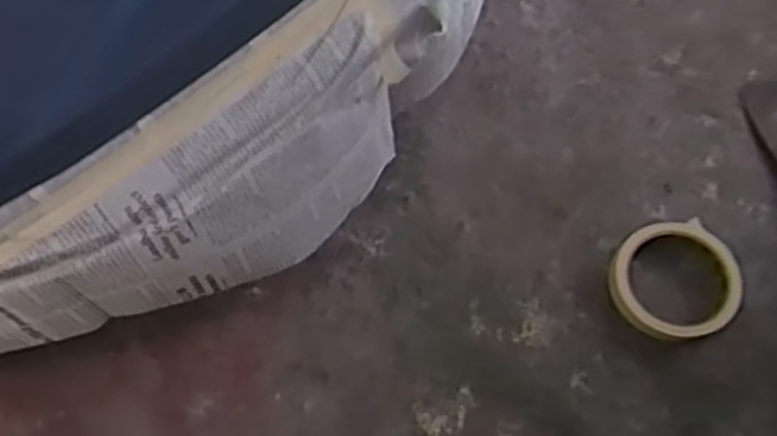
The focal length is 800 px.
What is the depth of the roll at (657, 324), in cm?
65.1
